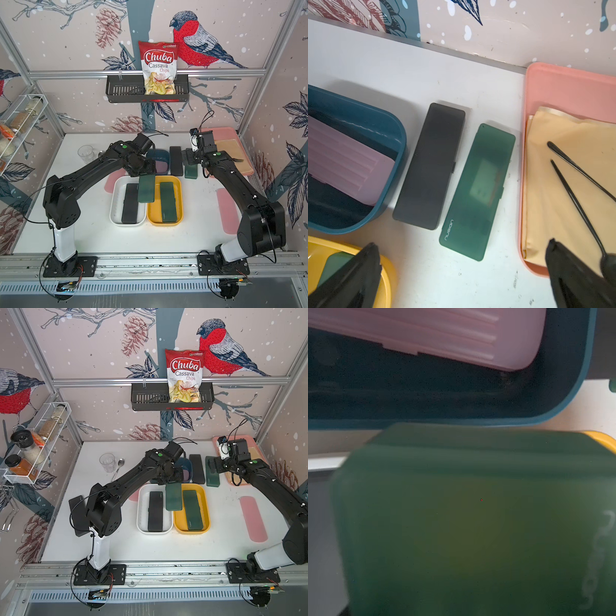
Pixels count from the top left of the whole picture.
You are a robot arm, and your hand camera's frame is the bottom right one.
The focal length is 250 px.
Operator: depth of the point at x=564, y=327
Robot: 17.9 centimeters.
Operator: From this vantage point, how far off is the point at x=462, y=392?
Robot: 21.6 centimeters.
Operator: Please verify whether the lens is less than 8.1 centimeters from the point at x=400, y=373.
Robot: No.
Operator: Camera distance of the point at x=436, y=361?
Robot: 20.5 centimeters.
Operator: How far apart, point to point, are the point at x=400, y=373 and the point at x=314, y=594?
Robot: 16.9 centimeters.
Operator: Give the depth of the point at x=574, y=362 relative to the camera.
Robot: 17.2 centimeters.
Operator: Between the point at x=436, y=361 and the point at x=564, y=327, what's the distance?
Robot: 10.3 centimeters.
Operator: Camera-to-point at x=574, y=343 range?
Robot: 17.2 centimeters.
